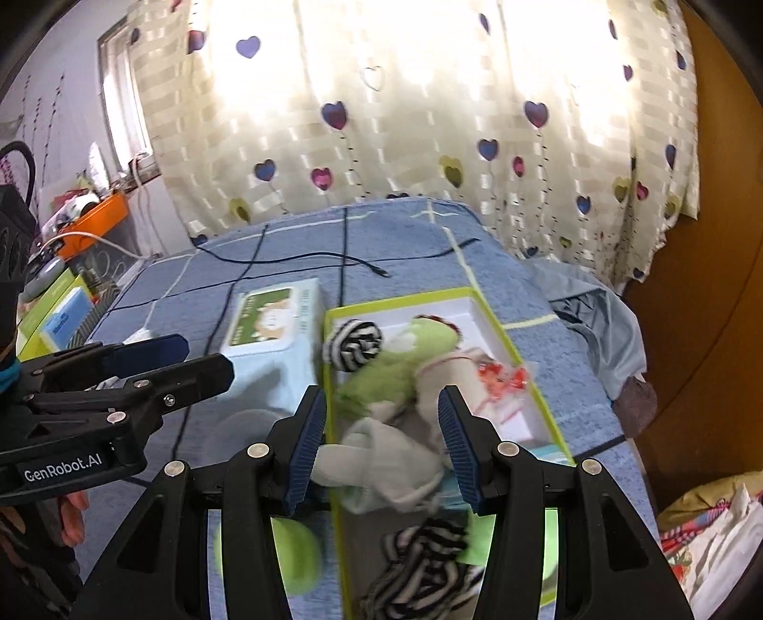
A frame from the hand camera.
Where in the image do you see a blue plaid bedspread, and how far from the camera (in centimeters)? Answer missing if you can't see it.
column 509, row 290, 32.6 cm
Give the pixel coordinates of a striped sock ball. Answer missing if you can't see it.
column 353, row 344
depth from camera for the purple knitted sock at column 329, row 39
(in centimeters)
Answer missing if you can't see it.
missing
